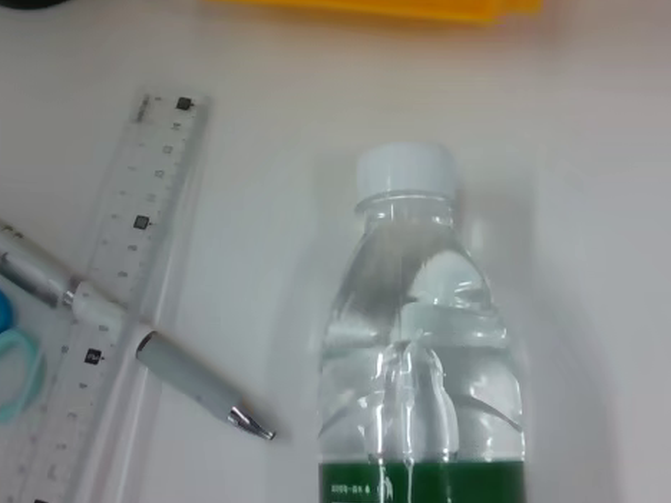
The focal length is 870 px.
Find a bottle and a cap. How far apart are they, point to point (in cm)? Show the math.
Bottle: at (419, 384), depth: about 24.5 cm
Cap: at (397, 166), depth: about 27.4 cm
Difference across the image: about 6.2 cm
Depth difference = 27.4 - 24.5 = 2.9 cm
Total distance = sqrt(difference across the image^2 + depth difference^2) = sqrt(6.2^2 + 2.9^2) = 6.8 cm
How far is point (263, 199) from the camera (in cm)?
31.7
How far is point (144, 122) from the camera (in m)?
0.33
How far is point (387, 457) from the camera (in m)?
0.24
